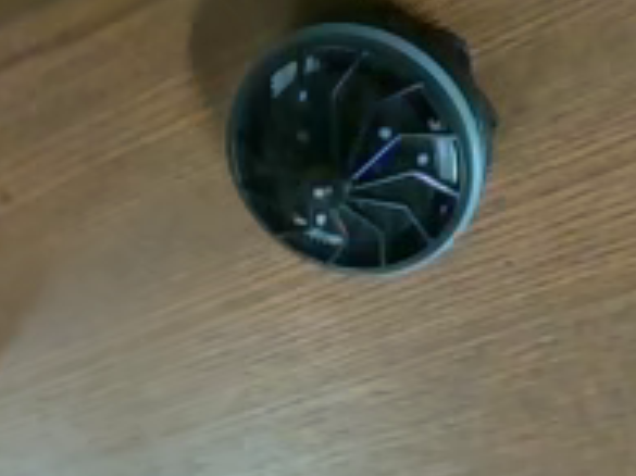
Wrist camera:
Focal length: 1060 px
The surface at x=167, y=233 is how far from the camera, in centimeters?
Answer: 25.7 centimeters.
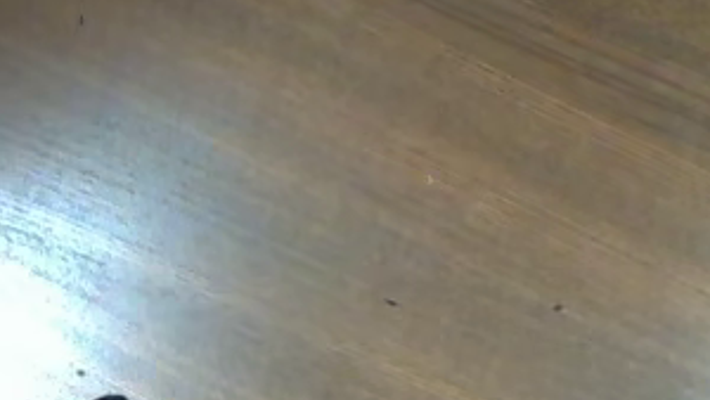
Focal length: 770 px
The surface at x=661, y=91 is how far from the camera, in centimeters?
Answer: 33.8 centimeters.
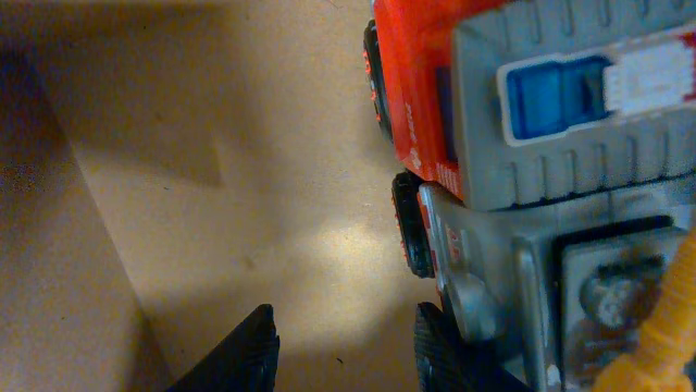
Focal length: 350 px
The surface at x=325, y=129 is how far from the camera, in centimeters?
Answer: 11.7 centimeters.
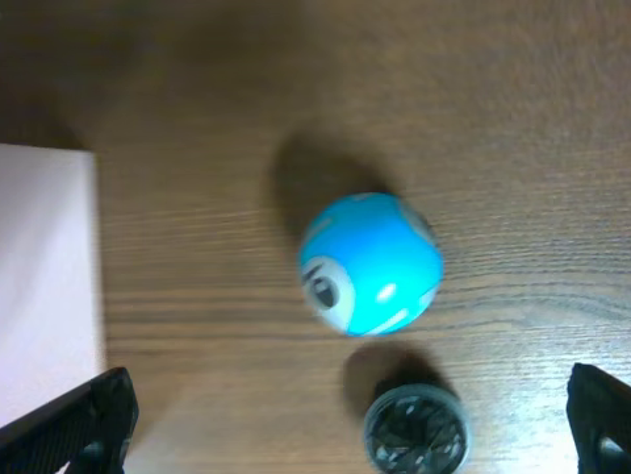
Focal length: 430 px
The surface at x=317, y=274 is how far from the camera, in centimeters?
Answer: 16.3 centimeters.
